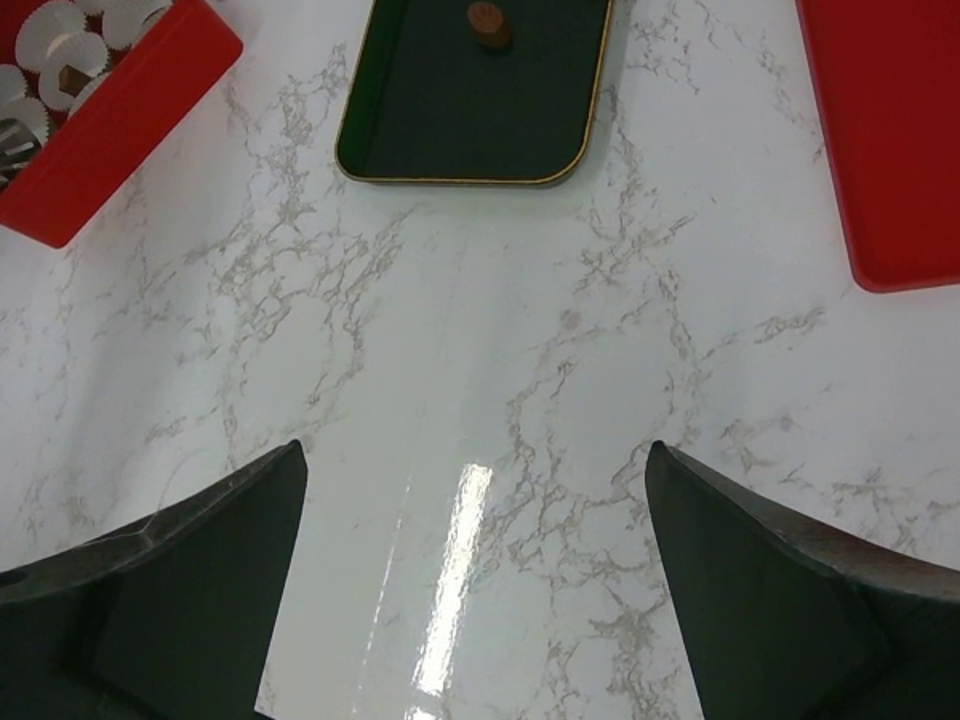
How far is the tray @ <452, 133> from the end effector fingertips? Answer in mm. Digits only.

351

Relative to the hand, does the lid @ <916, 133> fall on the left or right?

right

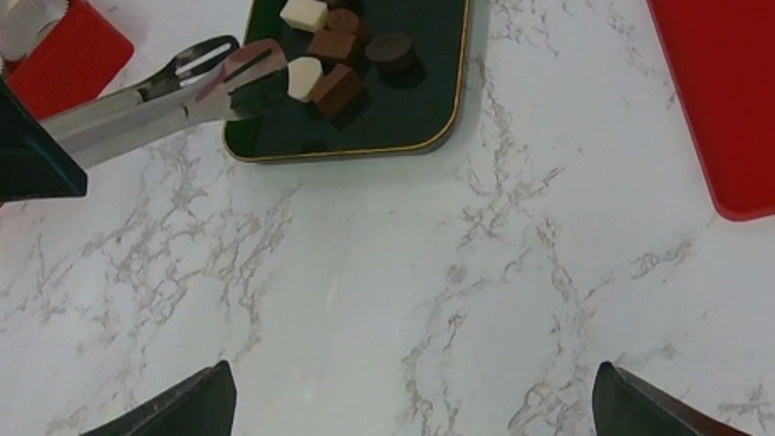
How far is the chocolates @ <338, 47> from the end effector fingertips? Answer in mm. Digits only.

392

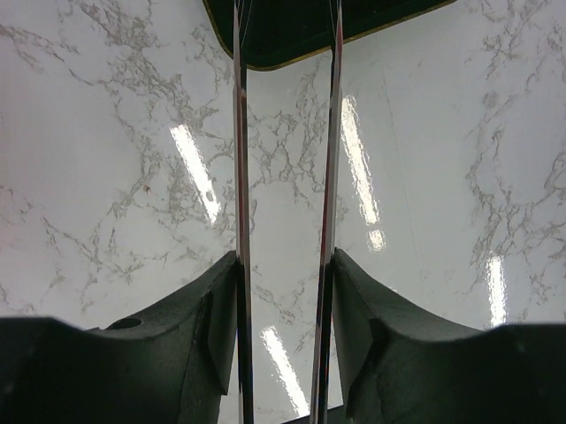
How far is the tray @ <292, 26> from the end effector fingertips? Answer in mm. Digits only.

173

